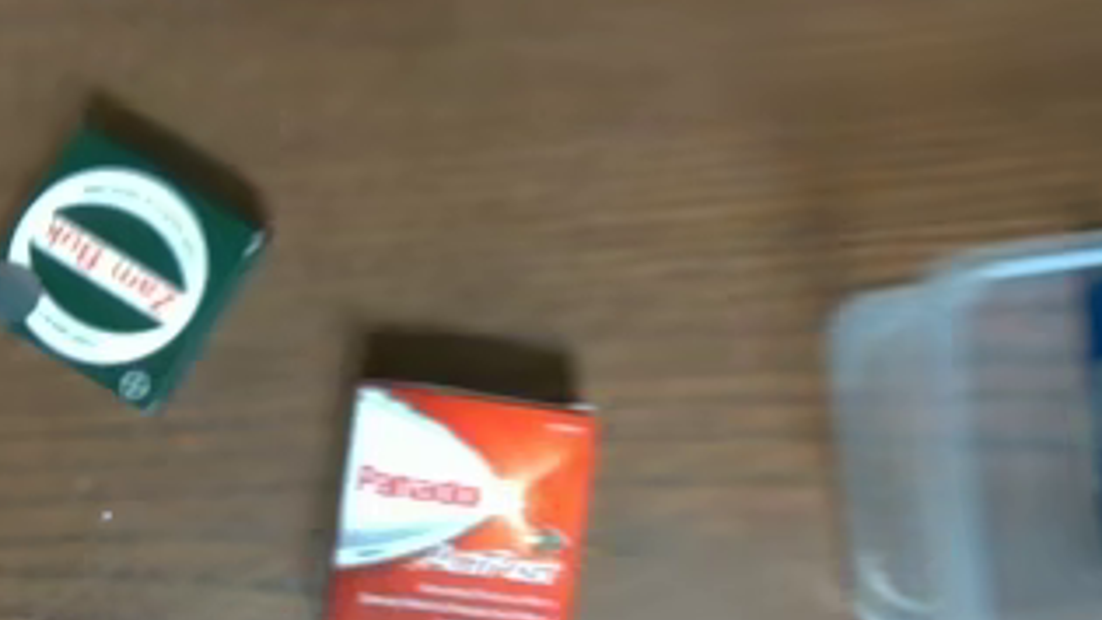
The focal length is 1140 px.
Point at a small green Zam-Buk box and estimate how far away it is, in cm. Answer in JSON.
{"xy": [120, 267], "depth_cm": 33.5}
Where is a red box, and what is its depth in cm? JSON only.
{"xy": [470, 471], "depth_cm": 33.9}
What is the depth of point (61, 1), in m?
0.362
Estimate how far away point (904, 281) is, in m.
0.387
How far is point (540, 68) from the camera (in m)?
0.377
